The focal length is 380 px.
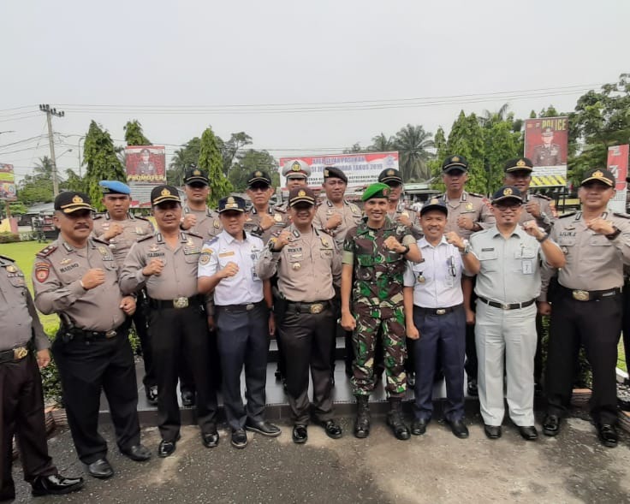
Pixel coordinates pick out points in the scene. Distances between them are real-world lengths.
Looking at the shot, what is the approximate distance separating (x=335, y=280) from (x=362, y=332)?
1.87 feet

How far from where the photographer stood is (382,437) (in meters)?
3.21

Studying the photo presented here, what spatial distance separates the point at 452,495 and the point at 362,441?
0.82 m

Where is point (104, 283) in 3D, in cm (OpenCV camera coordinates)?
(-153, 23, 278)

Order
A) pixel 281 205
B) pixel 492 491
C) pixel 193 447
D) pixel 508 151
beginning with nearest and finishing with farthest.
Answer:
pixel 492 491 < pixel 193 447 < pixel 281 205 < pixel 508 151

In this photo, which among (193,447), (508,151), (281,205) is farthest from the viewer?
(508,151)

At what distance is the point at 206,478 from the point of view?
279 centimetres

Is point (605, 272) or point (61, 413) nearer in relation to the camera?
point (605, 272)

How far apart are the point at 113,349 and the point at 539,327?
144 inches

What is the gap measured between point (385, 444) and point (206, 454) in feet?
4.74

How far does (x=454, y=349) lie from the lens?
320cm

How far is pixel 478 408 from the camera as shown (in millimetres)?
3551

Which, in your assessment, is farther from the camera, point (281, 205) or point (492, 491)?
point (281, 205)

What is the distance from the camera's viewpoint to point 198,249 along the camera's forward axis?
315cm

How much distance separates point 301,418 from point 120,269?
1927mm

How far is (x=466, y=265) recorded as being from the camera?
10.5 ft

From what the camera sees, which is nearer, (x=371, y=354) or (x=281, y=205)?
(x=371, y=354)

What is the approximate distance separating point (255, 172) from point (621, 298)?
3.51 meters

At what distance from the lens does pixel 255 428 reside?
3.34m

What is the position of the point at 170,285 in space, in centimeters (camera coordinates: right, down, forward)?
(-112, 26, 297)

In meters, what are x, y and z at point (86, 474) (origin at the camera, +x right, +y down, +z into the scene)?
(-1.72, 1.68, 2.88)

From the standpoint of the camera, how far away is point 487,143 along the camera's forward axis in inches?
924

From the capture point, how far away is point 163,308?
2.98 meters
